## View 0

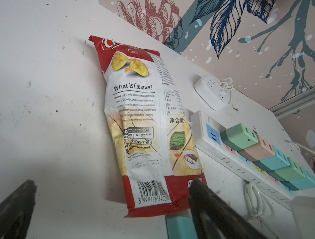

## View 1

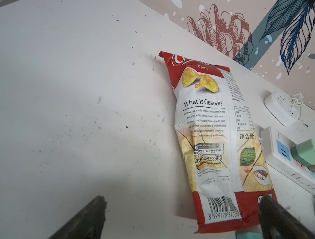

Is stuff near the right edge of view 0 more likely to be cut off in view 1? yes
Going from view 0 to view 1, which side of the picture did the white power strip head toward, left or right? right
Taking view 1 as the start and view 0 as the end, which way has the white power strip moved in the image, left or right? left
